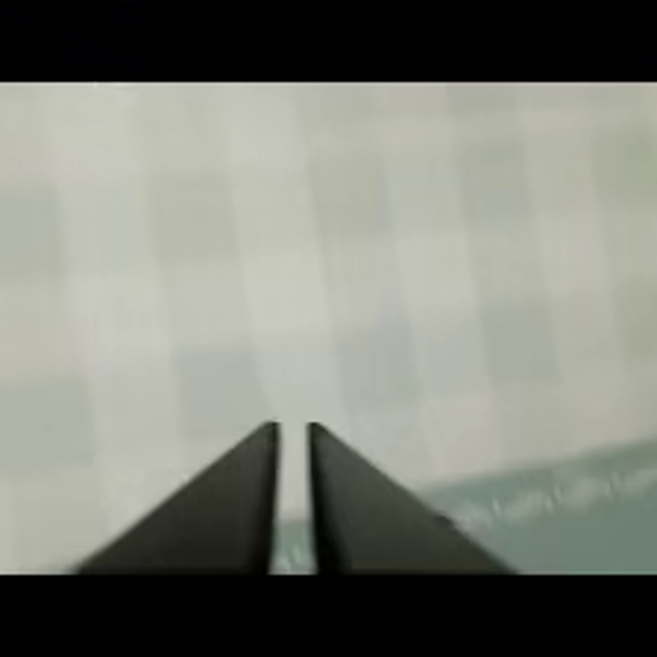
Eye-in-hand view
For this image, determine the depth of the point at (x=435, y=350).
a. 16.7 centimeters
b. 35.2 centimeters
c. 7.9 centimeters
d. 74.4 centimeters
b.
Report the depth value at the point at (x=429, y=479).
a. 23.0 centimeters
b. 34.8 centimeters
b.
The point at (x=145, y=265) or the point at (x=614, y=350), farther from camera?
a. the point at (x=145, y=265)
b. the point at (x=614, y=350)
b.
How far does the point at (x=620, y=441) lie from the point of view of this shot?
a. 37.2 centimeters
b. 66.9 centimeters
a.
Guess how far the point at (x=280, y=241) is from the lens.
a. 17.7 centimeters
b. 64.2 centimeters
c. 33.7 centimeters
c.
